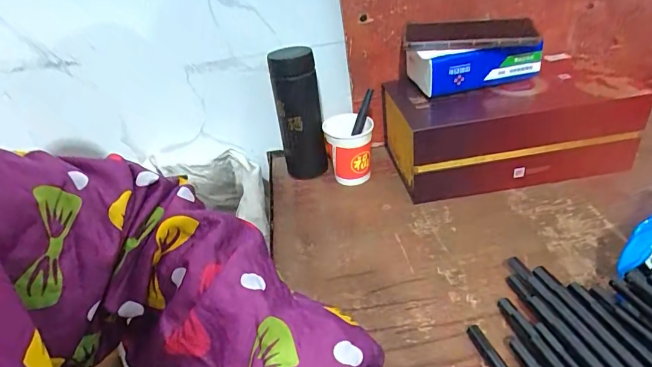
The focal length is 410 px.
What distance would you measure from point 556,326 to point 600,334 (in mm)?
33

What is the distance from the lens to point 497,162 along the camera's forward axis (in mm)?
525

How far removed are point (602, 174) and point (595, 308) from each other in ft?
0.851

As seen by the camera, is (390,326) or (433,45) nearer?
(390,326)

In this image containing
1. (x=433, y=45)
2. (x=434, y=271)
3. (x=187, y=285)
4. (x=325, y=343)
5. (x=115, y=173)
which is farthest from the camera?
(x=433, y=45)

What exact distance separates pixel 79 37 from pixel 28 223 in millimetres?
452

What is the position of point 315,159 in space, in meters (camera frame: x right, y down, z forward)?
(-0.016, -0.036, 0.612)

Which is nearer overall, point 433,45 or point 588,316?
point 588,316

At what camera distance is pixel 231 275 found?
0.840ft

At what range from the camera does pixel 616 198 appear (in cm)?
51.7

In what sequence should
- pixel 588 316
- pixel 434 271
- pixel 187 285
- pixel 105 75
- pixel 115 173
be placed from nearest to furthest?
pixel 187 285 < pixel 115 173 < pixel 588 316 < pixel 434 271 < pixel 105 75

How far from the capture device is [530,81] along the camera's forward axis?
55.3cm

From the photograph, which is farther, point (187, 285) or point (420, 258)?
point (420, 258)

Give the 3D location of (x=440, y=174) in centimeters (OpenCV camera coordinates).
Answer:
(14.6, -1.1, 52.9)

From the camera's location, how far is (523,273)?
1.330ft

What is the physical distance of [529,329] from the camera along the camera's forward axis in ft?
1.154

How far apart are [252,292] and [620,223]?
0.463 meters

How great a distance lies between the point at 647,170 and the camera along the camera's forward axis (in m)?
0.546

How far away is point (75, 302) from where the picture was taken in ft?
0.843

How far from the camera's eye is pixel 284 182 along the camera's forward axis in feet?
2.056

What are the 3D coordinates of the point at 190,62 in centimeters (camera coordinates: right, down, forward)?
(-19.8, -17.7, 60.6)

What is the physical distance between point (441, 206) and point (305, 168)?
0.206 meters

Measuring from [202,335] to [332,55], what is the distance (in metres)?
0.453
